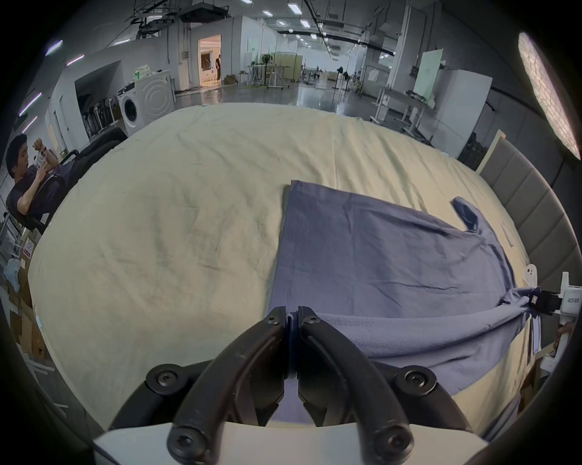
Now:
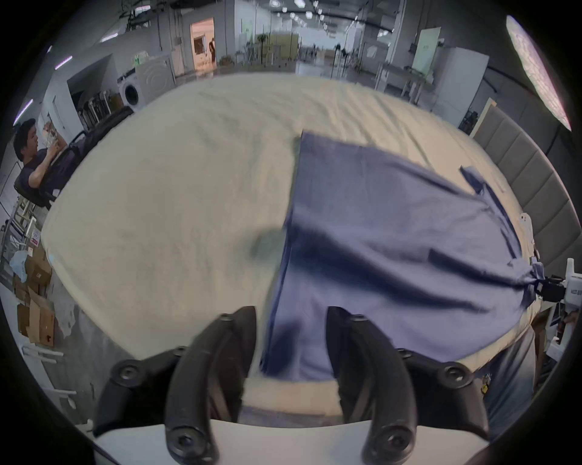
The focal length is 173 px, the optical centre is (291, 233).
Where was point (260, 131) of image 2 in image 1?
[218, 225]
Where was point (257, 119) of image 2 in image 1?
[220, 195]
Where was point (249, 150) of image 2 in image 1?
[198, 267]
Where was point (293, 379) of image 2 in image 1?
out of view
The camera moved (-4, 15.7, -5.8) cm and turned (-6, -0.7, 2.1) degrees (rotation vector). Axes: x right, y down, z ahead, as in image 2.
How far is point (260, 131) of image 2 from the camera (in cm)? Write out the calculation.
In image 1: (218, 225)
Lens distortion: too large to triangulate
Depth by eye ≈ 27.9 cm
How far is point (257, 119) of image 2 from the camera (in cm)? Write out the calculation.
In image 1: (220, 195)
Lens distortion: too large to triangulate
Depth by eye ≈ 30.7 cm
